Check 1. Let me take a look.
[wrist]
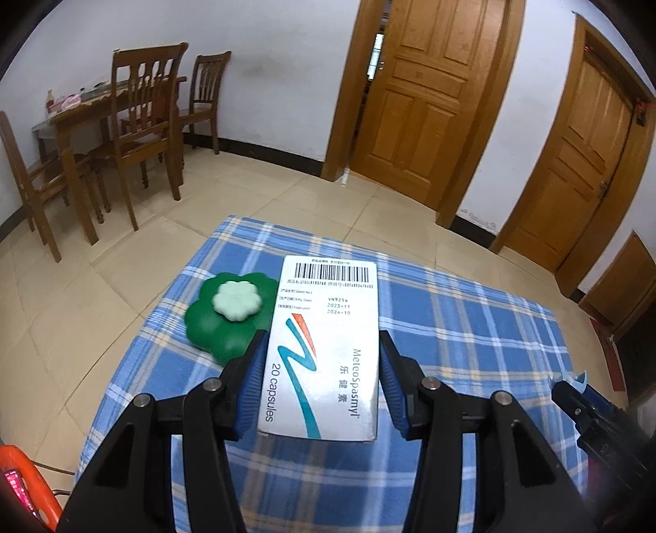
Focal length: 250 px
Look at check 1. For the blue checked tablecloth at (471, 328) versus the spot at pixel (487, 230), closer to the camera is the blue checked tablecloth at (471, 328).
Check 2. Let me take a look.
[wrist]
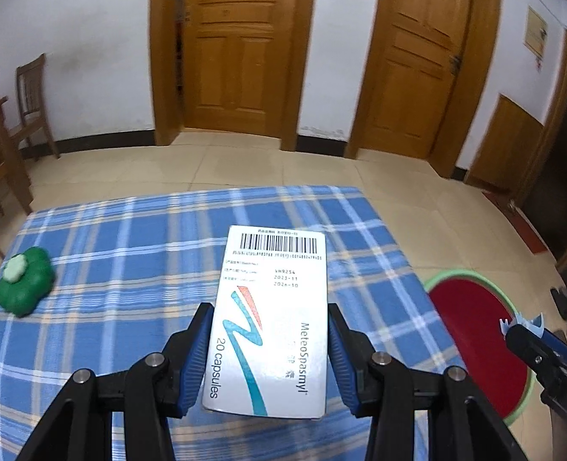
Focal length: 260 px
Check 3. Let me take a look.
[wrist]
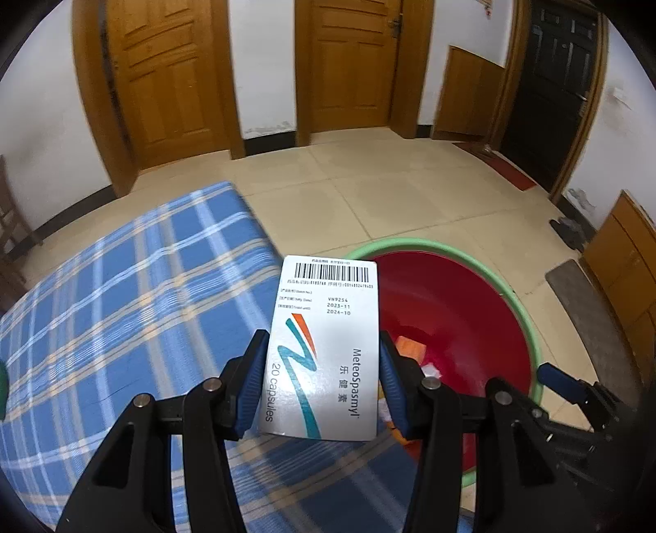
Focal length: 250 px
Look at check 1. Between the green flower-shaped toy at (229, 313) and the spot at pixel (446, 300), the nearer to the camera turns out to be the green flower-shaped toy at (229, 313).
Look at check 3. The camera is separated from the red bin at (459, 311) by 0.3 metres.
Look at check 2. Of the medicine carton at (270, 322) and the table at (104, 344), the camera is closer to the medicine carton.
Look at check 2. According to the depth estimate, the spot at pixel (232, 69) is 1.6 metres from the camera.
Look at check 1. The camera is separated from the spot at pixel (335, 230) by 1.3 metres.
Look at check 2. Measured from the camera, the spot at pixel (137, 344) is 0.2 metres away.
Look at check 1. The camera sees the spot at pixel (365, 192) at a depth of 1.7 metres.
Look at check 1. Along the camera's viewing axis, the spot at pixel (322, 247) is 0.3 metres out.
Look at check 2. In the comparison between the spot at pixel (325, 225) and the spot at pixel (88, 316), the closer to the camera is the spot at pixel (88, 316).
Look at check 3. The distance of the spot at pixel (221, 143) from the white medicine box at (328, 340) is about 1.8 metres.
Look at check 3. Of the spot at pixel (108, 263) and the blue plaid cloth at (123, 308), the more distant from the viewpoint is the spot at pixel (108, 263).
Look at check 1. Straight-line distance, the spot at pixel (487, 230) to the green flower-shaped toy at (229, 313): 1.8 metres.
